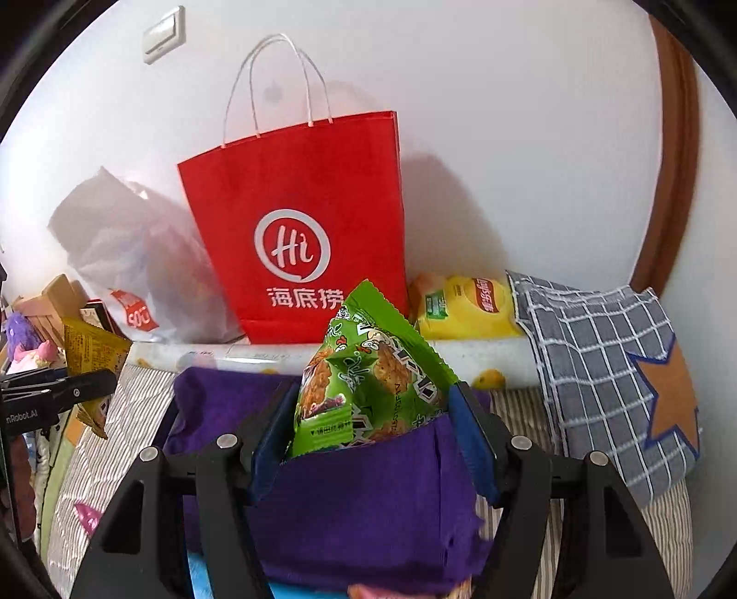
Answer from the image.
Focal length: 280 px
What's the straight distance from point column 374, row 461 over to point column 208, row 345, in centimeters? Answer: 25.6 centimeters.
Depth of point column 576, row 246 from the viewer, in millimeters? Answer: 366 millimeters.
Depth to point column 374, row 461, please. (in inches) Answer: 9.8 inches.
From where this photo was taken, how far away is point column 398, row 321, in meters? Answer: 0.108 meters.
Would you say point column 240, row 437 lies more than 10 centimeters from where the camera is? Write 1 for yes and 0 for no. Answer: 0
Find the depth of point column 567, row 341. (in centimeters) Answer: 25.7 centimeters.
